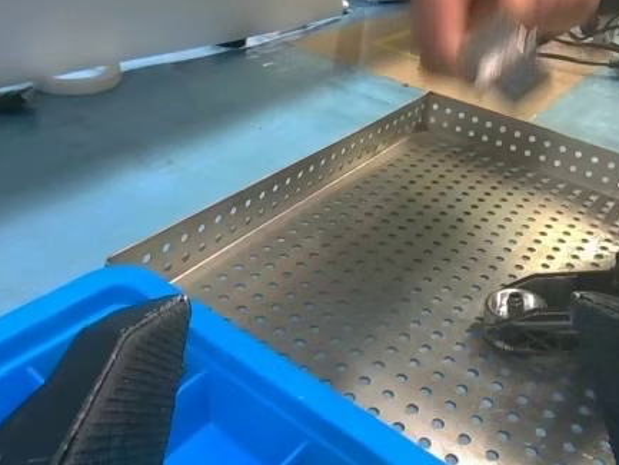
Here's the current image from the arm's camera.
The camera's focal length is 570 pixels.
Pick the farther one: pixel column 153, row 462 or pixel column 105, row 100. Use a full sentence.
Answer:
Of pixel column 153, row 462 and pixel column 105, row 100, the one with the larger depth is pixel column 105, row 100.
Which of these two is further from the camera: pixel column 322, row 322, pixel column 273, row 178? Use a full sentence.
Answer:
Of pixel column 322, row 322 and pixel column 273, row 178, the more distant from the viewpoint is pixel column 273, row 178.
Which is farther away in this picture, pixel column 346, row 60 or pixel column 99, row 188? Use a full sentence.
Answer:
Comparing pixel column 346, row 60 with pixel column 99, row 188, the object at greater depth is pixel column 346, row 60.
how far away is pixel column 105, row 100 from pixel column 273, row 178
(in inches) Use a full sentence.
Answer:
Pixel column 273, row 178 and pixel column 105, row 100 sit about 11 inches from each other.
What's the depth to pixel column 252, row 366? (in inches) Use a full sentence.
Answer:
From the look of it, pixel column 252, row 366 is 9 inches from the camera.
